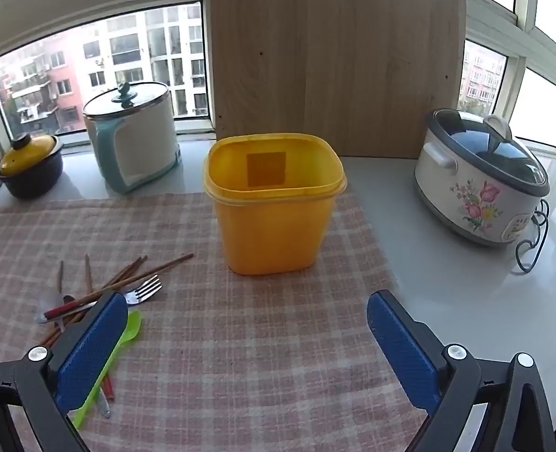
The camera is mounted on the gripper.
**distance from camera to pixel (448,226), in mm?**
422 mm

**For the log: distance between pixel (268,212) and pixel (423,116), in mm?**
491 mm

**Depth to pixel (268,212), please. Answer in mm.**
270 mm

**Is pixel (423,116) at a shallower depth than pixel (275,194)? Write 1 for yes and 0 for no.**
0

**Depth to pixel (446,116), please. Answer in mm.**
456 mm

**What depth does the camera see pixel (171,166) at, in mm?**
507 mm

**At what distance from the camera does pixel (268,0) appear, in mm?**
385 mm

